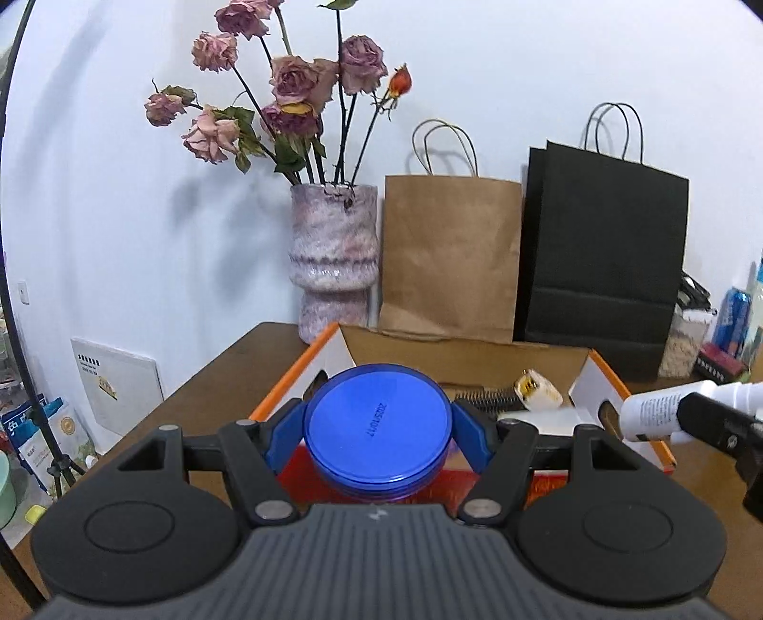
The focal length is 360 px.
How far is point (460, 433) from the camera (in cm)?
13.3
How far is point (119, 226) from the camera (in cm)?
66.3
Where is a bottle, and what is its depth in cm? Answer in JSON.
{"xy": [647, 416], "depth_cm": 14.1}
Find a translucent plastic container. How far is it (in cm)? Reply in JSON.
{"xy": [682, 330], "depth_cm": 42.6}
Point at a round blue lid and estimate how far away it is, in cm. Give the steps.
Location: (377, 425)
Opposite edges: (304, 426), (451, 426)
Apparent span = 451 - 304 = 147 px
Real span ≈ 6.0 cm
Distance = focal length * real span / apparent span = 360 * 6.0 / 147 = 14.7 cm
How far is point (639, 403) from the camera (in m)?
0.151
